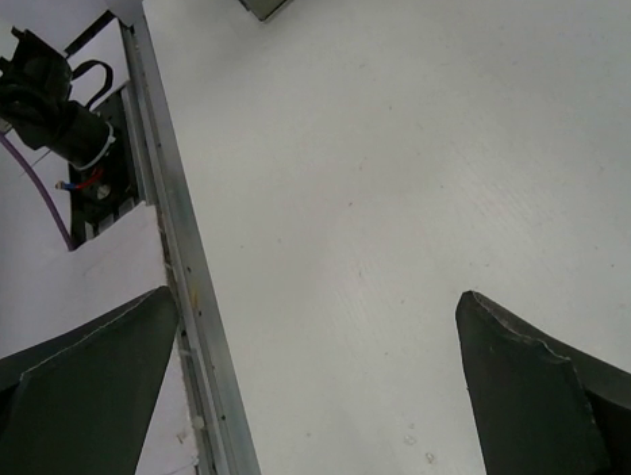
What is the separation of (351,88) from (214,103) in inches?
6.92

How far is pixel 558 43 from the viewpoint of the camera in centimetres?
36.8

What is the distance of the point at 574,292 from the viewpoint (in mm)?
286

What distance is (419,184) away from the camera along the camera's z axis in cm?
37.7

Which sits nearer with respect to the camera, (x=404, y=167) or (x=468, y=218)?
(x=468, y=218)

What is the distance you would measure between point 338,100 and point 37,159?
1.617 ft

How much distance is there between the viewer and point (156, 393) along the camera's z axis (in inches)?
5.37

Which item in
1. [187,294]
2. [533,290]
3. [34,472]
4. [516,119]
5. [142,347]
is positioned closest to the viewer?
[34,472]

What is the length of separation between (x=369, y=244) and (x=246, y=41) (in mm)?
331

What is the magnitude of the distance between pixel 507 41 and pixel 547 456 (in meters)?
0.375

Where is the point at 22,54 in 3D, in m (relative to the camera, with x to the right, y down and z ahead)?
(-0.285, -0.178, 0.526)

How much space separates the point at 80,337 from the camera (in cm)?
10.6

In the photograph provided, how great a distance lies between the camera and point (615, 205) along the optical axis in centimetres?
29.6

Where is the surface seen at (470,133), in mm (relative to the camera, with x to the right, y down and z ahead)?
(111, -74, 374)

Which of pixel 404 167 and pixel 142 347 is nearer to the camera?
pixel 142 347

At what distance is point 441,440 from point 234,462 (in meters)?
0.146

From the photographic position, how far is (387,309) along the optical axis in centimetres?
34.4

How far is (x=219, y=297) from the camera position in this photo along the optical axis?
16.95 inches

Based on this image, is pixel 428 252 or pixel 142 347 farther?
pixel 428 252

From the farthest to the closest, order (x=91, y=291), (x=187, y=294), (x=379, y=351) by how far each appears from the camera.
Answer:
(x=91, y=291) → (x=187, y=294) → (x=379, y=351)

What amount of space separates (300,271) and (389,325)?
90mm

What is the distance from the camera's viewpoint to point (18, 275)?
62.6 cm

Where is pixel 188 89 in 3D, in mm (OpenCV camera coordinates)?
(-145, -168, 612)
